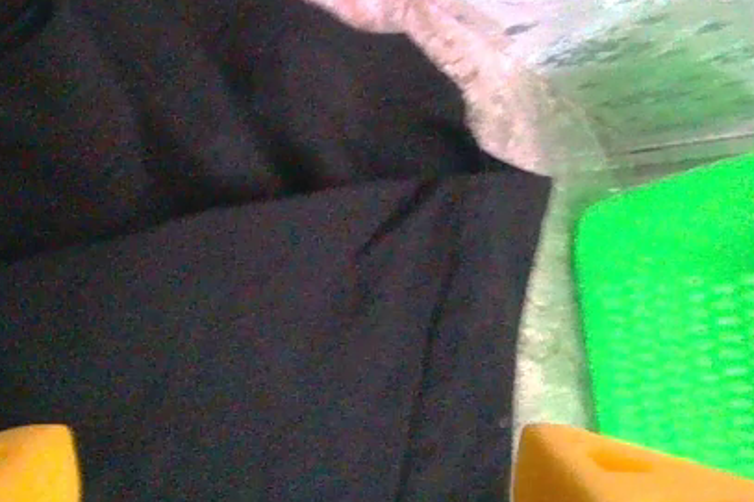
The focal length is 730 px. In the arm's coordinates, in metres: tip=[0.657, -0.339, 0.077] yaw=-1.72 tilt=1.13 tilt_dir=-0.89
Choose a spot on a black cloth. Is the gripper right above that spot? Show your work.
Black cloth: pixel (37, 162)
Where the gripper would land: (87, 452)
Gap right in the image ≈ -0.015 m
Gap up in the image ≈ 0.045 m
Image right, in the arm's axes = (cos(yaw), sin(yaw)) = (cos(-1.72), sin(-1.72)) = (-0.149, -0.989)
Image up, in the arm's axes = (-sin(yaw), cos(yaw)) = (0.989, -0.149)
Move = gap right × image right + gap up × image up = -0.015 × (-0.149, -0.989) + 0.045 × (0.989, -0.149) = (0.047, 0.008) m
Goal = tip + move = (0.657, -0.339) + (0.047, 0.008) = (0.704, -0.331) m
Length of the move = √(0.047² + 0.008²) = 0.048 m
Lined up (within 0.02 m)? 0.048 ≥ 0.02, so no
